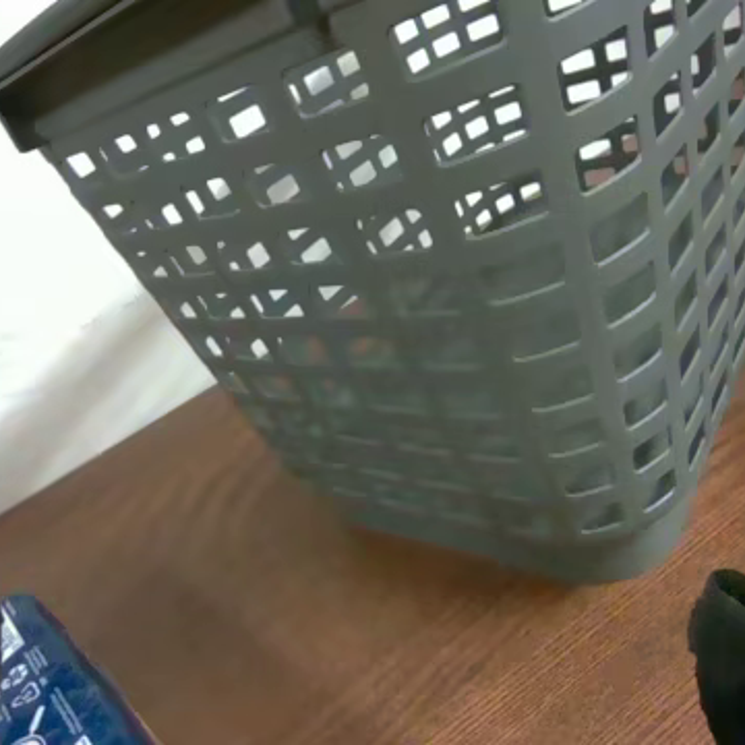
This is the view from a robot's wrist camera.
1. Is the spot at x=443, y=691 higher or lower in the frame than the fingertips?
Lower.
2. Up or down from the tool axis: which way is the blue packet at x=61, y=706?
Down.
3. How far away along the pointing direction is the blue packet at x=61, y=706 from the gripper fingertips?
98 millimeters.
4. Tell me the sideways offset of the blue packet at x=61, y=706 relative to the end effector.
114 millimeters left.
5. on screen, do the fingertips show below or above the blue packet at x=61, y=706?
Above.
